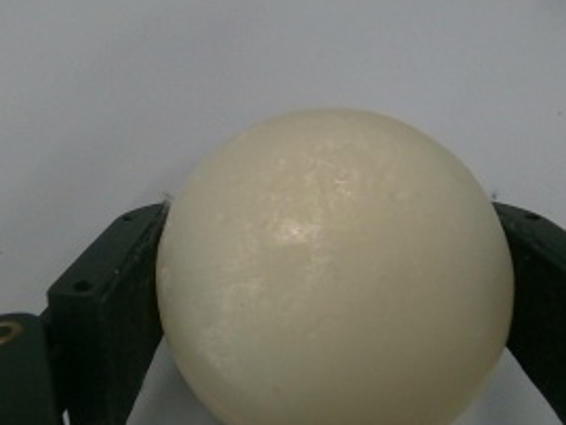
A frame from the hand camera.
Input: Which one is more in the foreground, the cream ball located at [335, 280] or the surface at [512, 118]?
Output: The closer one is the cream ball located at [335, 280].
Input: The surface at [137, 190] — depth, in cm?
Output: Roughly 12.2 centimeters.
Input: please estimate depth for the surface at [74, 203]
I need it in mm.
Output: About 120 millimeters from the camera.
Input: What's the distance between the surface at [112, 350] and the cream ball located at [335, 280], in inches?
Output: Roughly 1.4 inches.
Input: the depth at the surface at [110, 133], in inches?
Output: The camera is 5.1 inches from the surface at [110, 133].
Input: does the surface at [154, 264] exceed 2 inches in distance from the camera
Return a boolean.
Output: true
